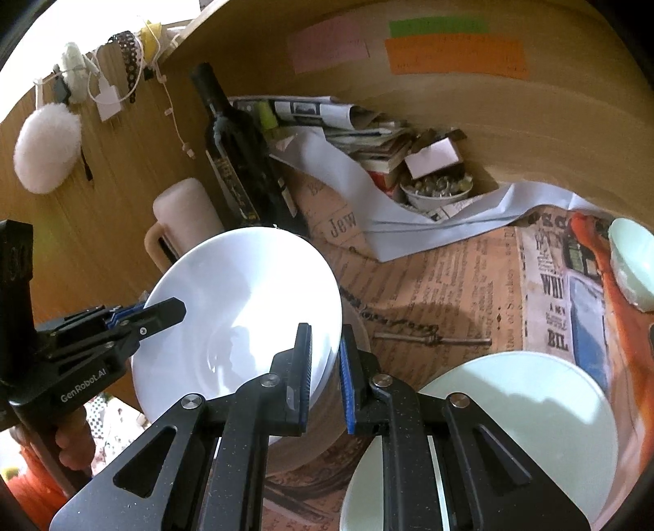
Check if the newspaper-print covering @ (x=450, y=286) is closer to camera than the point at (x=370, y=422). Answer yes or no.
no
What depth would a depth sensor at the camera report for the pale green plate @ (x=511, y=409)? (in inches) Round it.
5
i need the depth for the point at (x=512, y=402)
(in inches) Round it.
5
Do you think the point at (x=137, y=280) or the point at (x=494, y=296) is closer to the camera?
point at (x=494, y=296)
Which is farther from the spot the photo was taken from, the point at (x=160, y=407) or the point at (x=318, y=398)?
point at (x=160, y=407)
